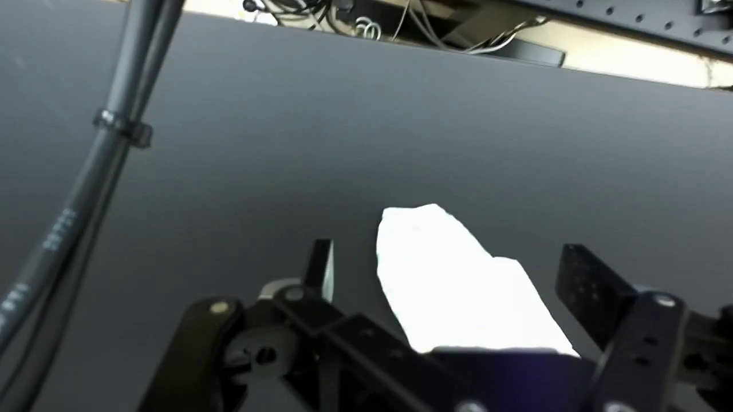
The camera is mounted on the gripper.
Point 72,31 appears at a camera distance of 16.0 inches.
Of the two, point 581,248 and point 512,161, the farther is point 512,161.
Along the camera's viewing axis, point 24,130 is 16.9 inches out.
Looking through the camera, point 525,150 is about 17.5 inches away.
Along the camera's viewing axis, point 236,25 is 16.1 inches out.
The photo places point 458,134 at a depth of 17.3 inches.
